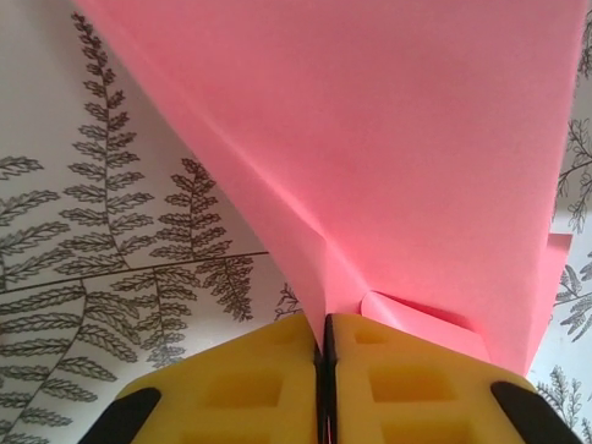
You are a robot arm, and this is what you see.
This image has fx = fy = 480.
gripper tip distance to the pink-red paper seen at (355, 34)	6.5 cm
